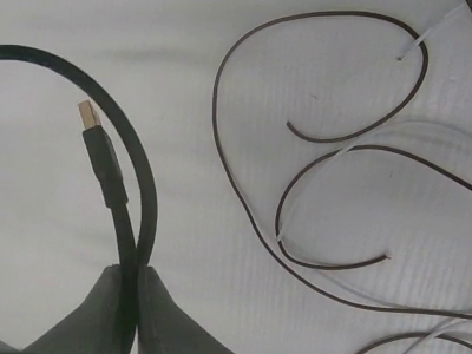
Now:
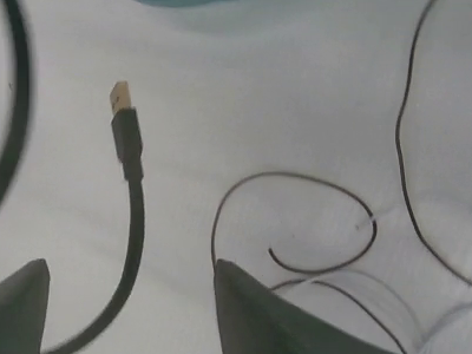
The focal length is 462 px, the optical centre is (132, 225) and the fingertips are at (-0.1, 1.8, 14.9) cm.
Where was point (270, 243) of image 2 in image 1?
[287, 115]
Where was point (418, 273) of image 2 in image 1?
out of view
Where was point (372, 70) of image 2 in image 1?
out of view
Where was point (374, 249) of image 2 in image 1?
[428, 81]
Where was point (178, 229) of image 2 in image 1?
[173, 129]
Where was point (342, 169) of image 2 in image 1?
out of view
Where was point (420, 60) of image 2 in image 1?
out of view
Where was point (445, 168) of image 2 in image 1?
out of view
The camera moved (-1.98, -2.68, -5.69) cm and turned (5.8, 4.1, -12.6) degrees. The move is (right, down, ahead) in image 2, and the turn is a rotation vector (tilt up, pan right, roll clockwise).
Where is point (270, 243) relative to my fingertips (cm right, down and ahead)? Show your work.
In image 1: (287, 115)
Lens distortion: small
Without the rotation = (287, 115) rotated by (-5.8, -4.1, 12.6) degrees = (264, 196)
Shift in y = 196 − 243 = -47 px
Pixels from centre = 196 − 225 = -29 px
Depth = (focal length × move down − pixels from centre × move ahead) / shift = (462 × (-2.68) − (-29) × (-5.69)) / (-47) = (-1238.16 − 165.01) / (-47) = -1403.17 / (-47) = 29.9 cm
Right of the camera = (x − centre x) × depth / focal length = (270 − 132) × 29.9 / 462 = 8.9 cm
Down from the camera = (y − centre y) × depth / focal length = (243 − 225) × 29.9 / 462 = 1.2 cm
Offset = (right, down, depth) − fingertips = (8.9, 1.2, 29.9) − (-0.1, 1.8, 14.9) = (9.0, -0.6, 15.0) cm
Between the fingers? no
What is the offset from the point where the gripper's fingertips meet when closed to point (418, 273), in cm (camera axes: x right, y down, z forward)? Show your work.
In image 1: out of view, so can't triangulate
Depth by eye ≈ 24.6 cm
Right of the camera ≈ 15.4 cm
Down from the camera ≈ 2.6 cm
Offset = (right, down, depth) − fingertips = (15.4, 2.6, 24.6) − (-0.1, 1.8, 14.9) = (15.5, 0.8, 9.7) cm
Between the fingers? no
